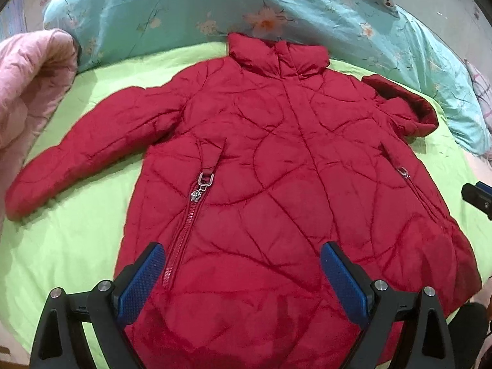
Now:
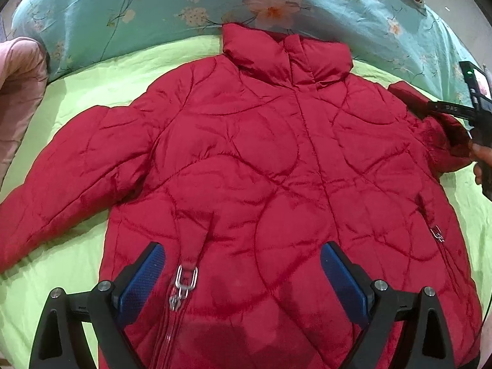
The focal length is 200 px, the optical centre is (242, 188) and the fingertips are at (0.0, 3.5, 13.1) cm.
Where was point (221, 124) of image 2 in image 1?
[229, 97]
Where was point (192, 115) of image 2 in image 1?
[208, 92]
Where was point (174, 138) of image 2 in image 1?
[197, 104]
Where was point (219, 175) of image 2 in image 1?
[228, 123]
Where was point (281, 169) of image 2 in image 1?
[271, 123]
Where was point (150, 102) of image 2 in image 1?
[177, 84]
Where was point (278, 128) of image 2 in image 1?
[269, 101]
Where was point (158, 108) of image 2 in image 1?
[184, 87]
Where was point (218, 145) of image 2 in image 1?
[228, 108]
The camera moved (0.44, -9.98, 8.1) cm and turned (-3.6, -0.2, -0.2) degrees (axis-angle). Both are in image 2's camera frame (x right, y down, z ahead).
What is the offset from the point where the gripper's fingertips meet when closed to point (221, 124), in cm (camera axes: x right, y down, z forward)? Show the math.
Same point in image 1: (229, 97)
Lens distortion: too large to triangulate
Depth ≈ 22.7 cm
Right of the camera ≈ -2.5 cm
Down from the camera ≈ -7.7 cm
From the fingertips = (right, down, depth) - fingertips = (-2.5, -7.7, 22.7) - (0.0, 3.5, 13.1) = (-2.5, -11.2, 9.6) cm
Would closing now pinch that exact spot? no
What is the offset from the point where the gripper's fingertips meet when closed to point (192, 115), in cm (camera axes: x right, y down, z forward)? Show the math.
Same point in image 1: (208, 92)
Lens distortion: too large to triangulate
Depth ≈ 22.8 cm
Right of the camera ≈ -6.2 cm
Down from the camera ≈ -9.0 cm
From the fingertips = (right, down, depth) - fingertips = (-6.2, -9.0, 22.8) - (0.0, 3.5, 13.1) = (-6.2, -12.5, 9.7) cm
Would closing now pinch that exact spot? no
